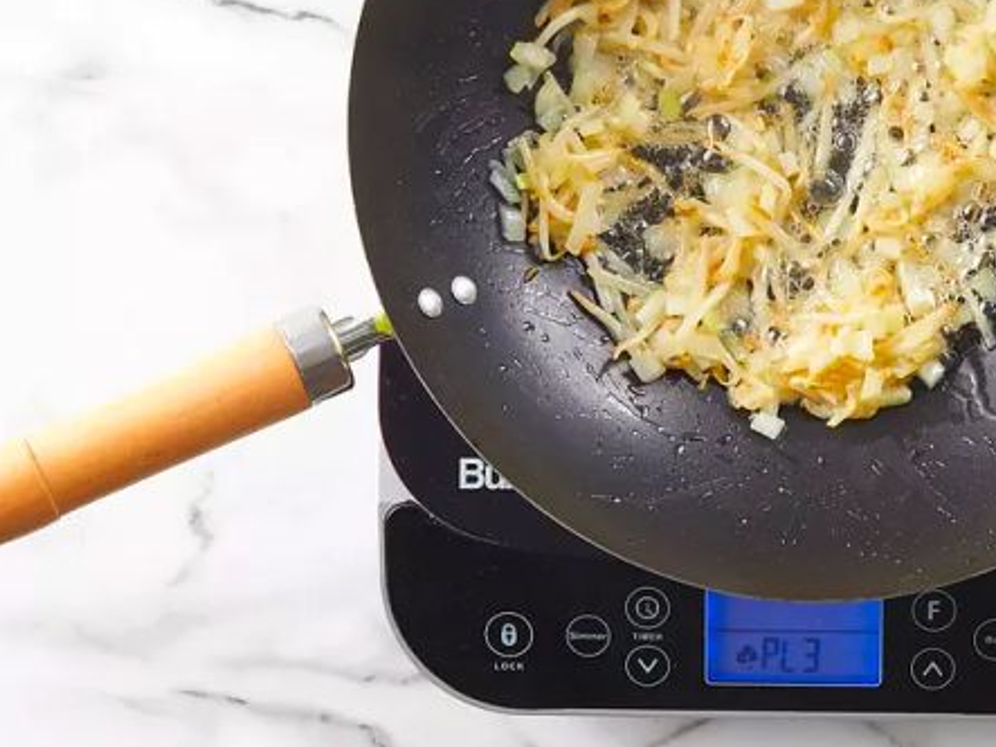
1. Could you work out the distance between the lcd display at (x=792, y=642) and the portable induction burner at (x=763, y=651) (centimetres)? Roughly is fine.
Close to 1 centimetre.
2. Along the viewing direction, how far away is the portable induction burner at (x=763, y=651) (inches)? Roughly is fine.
41 inches, roughly.
